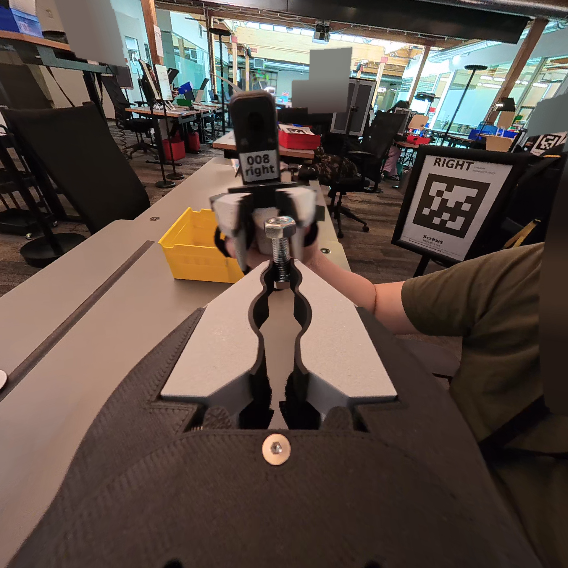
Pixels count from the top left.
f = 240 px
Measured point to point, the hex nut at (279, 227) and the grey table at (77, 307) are 21.4 inches apart.
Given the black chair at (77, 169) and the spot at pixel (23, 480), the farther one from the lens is the black chair at (77, 169).
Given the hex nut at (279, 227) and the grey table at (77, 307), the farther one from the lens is the grey table.
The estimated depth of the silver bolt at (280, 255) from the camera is 5.3 inches.
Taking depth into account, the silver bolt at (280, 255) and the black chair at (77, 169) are 41.1 inches apart.
